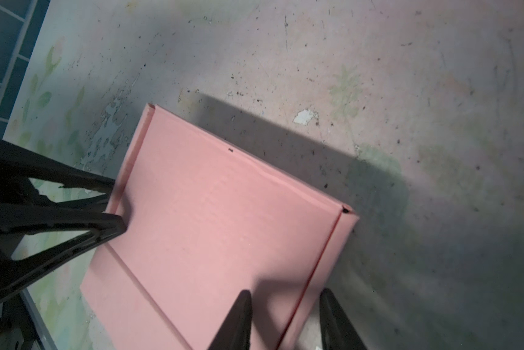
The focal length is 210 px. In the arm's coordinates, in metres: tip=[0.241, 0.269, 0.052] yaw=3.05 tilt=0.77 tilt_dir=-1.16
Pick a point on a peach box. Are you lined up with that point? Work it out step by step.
Peach box: at (230, 228)
Spot straight below the gripper: (280, 300)
Error right in the picture ≈ -0.028 m
Error up in the picture ≈ 0.030 m
Picture right, in the arm's axes = (cos(yaw), sin(yaw)) = (cos(3.05), sin(3.05)) = (-0.996, 0.091)
Picture up, in the arm's axes = (-sin(yaw), cos(yaw)) = (-0.091, -0.996)
Move = error right × picture right + error up × picture up = -0.028 × (-0.996, 0.091) + 0.030 × (-0.091, -0.996) = (0.025, -0.032) m
Goal = tip + move = (0.241, 0.269) + (0.025, -0.032) = (0.266, 0.237) m
Length of the move = √(0.025² + (-0.032)²) = 0.041 m
Lined up (within 0.02 m)? 0.041 ≥ 0.02, so no
